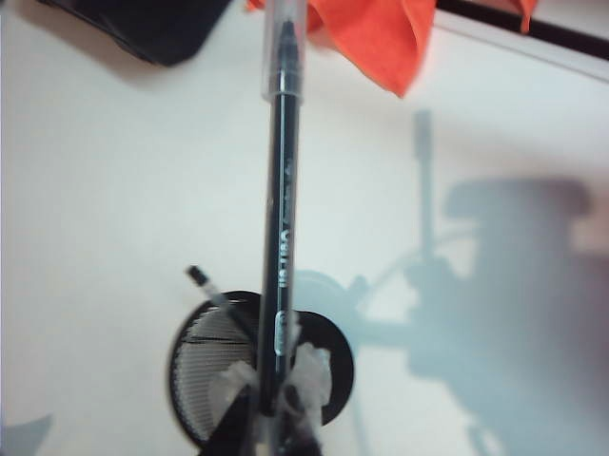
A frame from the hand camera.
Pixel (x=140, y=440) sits thirty-seven centimetres from the camera.
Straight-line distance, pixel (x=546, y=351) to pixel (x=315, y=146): twenty-three centimetres.
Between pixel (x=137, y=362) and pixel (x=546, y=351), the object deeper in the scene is pixel (x=137, y=362).
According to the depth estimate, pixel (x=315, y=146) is thirty-seven centimetres from the camera.
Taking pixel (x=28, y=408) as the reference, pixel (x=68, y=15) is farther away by thirteen centimetres.
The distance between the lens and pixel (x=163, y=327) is thirty-nine centimetres.
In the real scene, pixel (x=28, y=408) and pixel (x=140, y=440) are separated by fifteen centimetres, point to point.
